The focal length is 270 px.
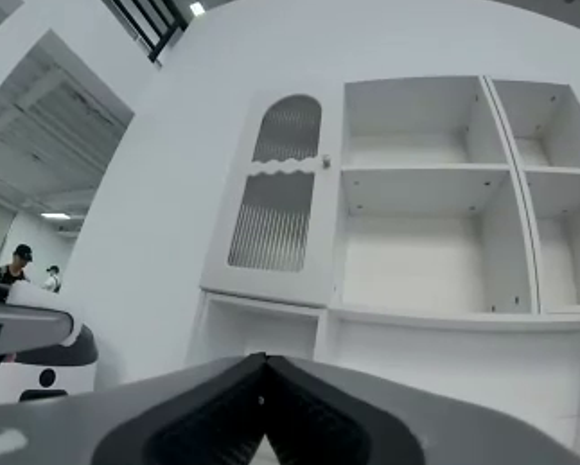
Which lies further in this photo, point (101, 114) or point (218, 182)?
point (101, 114)

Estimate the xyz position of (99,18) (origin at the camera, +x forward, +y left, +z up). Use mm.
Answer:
(1160, 1145, 1324)

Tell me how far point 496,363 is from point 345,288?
438 millimetres

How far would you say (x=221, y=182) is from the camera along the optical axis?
39.82 inches

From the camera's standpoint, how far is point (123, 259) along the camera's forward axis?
1.045m

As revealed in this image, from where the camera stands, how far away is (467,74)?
60.7 cm

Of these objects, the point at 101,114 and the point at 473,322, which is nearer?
the point at 473,322

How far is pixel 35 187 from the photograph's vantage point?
11.833ft

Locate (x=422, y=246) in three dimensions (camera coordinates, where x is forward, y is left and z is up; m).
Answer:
(0.717, -0.368, -0.040)

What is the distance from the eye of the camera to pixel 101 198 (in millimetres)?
1294

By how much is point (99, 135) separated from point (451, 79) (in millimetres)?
2724

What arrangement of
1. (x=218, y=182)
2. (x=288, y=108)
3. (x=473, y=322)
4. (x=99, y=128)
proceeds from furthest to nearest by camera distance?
(x=99, y=128) → (x=218, y=182) → (x=288, y=108) → (x=473, y=322)

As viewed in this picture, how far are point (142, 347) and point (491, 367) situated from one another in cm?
106.6

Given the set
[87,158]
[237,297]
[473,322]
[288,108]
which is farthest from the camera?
[87,158]

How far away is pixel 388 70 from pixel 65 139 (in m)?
3.015

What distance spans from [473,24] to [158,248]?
176.2cm

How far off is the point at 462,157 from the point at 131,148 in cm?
159.6

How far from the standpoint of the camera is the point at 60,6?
2.972ft

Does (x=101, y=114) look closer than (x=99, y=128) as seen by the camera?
Yes

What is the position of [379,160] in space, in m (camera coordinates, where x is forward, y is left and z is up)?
(0.853, -0.295, 0.233)

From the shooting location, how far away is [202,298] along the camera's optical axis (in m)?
0.589

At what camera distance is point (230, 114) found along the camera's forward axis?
117.1 centimetres

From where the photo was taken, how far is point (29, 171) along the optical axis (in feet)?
9.822
